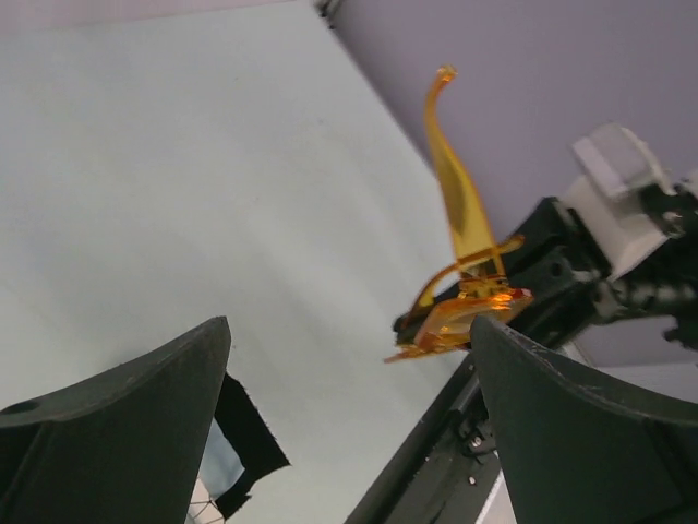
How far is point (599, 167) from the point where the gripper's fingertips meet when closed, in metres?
0.157

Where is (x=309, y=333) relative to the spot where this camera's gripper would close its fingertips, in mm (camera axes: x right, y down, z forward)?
(-57, 73, 422)

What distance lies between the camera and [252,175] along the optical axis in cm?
61.2

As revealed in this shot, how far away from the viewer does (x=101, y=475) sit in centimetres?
7.5

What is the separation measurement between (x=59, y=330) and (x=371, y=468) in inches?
15.64

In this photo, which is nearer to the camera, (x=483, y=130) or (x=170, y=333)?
(x=170, y=333)

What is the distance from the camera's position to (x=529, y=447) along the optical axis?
0.101 metres

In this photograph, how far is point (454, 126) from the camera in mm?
842

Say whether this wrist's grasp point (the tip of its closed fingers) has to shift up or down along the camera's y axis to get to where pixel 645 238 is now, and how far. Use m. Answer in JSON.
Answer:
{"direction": "up", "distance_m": 0.032}

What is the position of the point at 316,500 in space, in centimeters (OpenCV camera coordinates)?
(-4.2, 27.7, 50.0)

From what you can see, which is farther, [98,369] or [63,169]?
[63,169]

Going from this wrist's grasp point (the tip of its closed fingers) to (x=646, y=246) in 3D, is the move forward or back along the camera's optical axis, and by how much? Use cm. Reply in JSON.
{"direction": "forward", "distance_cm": 7.3}

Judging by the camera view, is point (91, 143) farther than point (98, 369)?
Yes

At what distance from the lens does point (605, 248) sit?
0.238 m

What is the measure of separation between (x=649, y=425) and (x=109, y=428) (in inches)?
3.49

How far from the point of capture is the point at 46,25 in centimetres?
51.4

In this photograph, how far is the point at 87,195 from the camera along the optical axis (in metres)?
0.479

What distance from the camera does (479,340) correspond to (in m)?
0.141

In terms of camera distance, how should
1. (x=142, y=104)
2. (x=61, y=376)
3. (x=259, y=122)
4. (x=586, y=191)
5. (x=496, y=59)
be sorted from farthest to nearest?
1. (x=496, y=59)
2. (x=259, y=122)
3. (x=142, y=104)
4. (x=61, y=376)
5. (x=586, y=191)

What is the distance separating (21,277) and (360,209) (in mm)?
458

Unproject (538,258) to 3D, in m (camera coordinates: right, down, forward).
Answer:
(0.114, -0.004, 0.261)

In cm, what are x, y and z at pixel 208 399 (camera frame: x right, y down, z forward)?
(-4.4, 4.1, 12.9)

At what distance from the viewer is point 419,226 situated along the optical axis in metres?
0.769

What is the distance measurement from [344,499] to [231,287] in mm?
295

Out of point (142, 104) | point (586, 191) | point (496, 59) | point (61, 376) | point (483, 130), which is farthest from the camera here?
point (483, 130)

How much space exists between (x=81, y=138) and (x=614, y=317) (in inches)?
22.37

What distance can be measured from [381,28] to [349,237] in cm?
46.1
